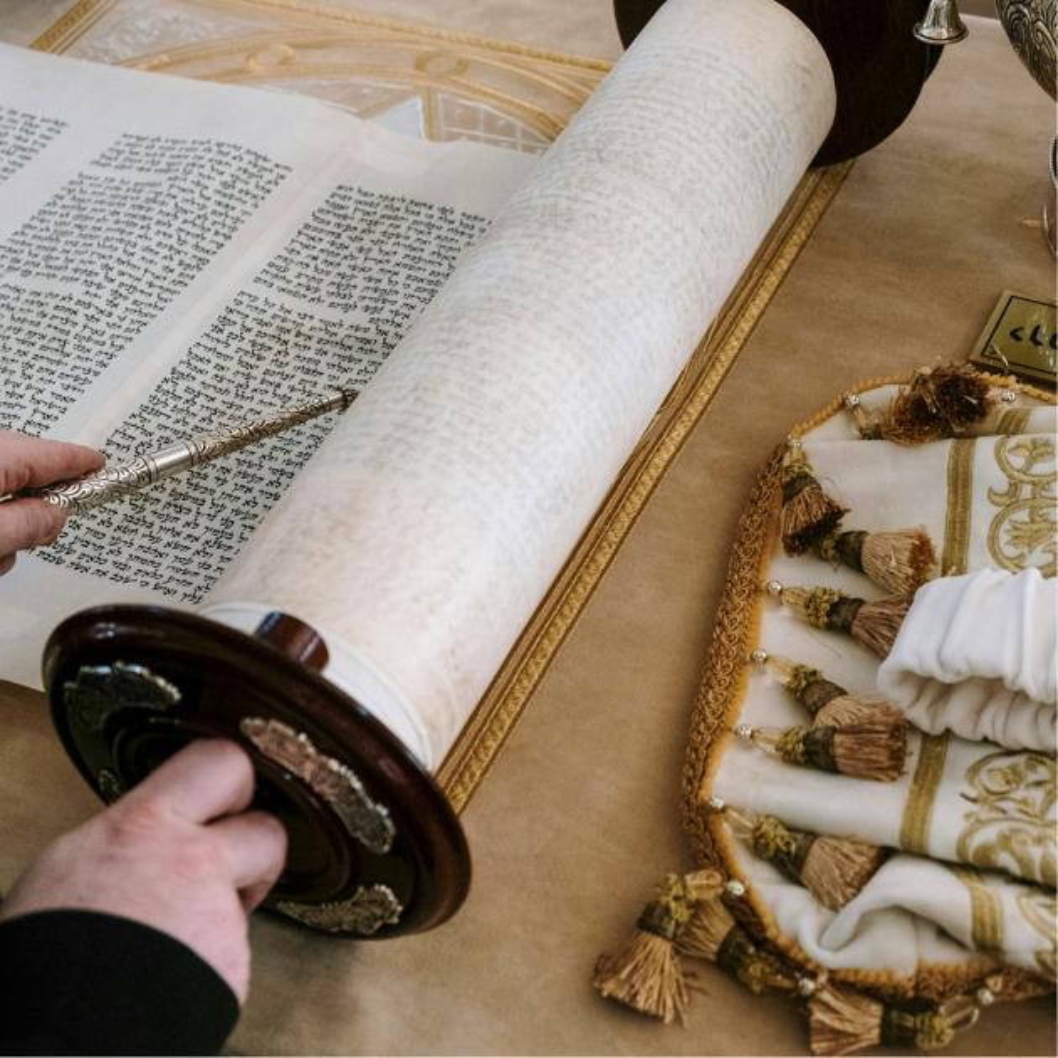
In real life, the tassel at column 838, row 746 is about 3.4 inches long.
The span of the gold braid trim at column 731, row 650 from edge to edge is 0.7 inches.
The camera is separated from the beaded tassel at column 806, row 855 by 41.6 inches.
